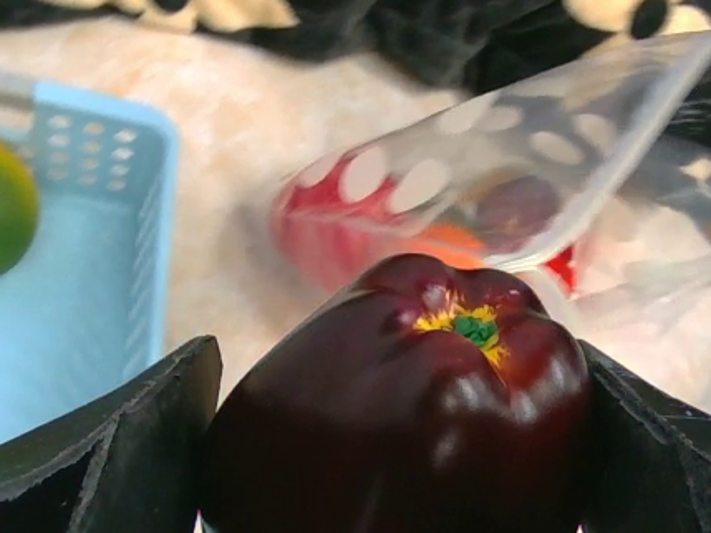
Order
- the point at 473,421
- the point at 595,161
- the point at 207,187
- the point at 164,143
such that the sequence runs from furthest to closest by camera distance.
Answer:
1. the point at 207,187
2. the point at 164,143
3. the point at 595,161
4. the point at 473,421

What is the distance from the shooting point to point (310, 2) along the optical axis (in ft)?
1.431

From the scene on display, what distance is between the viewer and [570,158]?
0.209 metres

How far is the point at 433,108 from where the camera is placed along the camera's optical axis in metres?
0.518

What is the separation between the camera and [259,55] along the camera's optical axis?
46.5 centimetres

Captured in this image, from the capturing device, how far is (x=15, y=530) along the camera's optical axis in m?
0.067

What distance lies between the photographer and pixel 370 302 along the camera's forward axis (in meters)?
0.108

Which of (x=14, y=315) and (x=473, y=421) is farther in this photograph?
(x=14, y=315)

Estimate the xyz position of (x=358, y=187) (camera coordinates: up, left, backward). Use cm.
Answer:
(3.7, -0.2, -30.4)

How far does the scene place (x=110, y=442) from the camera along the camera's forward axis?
0.297 feet

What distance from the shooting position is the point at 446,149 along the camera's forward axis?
0.895 ft

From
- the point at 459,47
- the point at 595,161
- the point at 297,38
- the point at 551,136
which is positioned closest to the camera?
the point at 595,161

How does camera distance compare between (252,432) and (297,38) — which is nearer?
(252,432)

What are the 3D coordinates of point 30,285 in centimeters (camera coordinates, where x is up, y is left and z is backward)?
(-1.0, 16.9, -34.4)

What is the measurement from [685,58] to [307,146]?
11.28 inches

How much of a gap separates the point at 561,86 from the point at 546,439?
0.586 ft

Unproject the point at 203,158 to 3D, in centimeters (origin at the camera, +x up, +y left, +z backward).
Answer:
(6.9, 9.6, -41.7)

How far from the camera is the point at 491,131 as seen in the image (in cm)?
25.8

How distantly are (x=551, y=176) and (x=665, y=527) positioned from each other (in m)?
0.146

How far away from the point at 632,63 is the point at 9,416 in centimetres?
31.6

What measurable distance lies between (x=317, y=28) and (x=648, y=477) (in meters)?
0.414

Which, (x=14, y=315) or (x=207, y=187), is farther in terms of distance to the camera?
(x=207, y=187)
